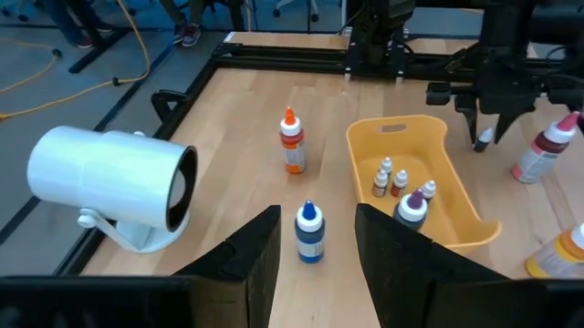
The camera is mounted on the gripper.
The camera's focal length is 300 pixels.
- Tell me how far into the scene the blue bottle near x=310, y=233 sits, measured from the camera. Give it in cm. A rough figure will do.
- From where the picture was taken, the blue bottle near x=310, y=233 is about 32 centimeters away.
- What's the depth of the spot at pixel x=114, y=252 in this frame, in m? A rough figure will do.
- In this image, the depth of the spot at pixel x=114, y=252 is roughly 0.41 meters.
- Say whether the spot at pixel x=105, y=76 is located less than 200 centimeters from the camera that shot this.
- No
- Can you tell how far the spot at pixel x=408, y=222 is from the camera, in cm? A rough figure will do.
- In this image, the depth of the spot at pixel x=408, y=222 is roughly 32 centimeters.
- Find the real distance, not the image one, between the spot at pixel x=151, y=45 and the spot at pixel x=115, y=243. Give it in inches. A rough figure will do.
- Taking depth into account, the spot at pixel x=151, y=45 and the spot at pixel x=115, y=243 are 111 inches apart.
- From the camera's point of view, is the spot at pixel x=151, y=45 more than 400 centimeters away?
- No
